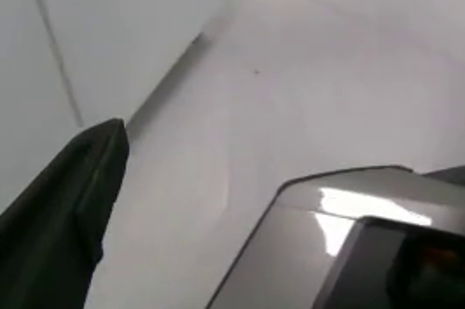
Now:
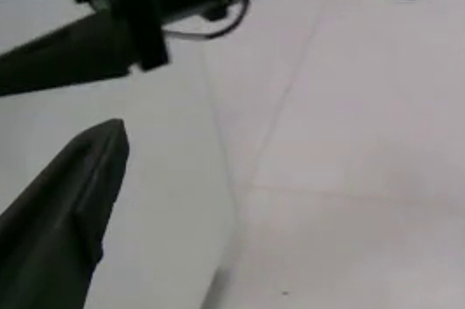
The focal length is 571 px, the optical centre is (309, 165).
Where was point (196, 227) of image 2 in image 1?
out of view
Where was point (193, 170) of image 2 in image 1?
out of view
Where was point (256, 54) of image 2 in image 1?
out of view
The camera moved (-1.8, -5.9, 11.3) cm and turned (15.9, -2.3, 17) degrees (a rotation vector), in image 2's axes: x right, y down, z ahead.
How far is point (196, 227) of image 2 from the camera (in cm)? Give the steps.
Same point in image 1: out of view, so can't triangulate
Depth ~ 74.7 cm
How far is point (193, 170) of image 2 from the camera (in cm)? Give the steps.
Same point in image 1: out of view, so can't triangulate
Depth ~ 73.4 cm
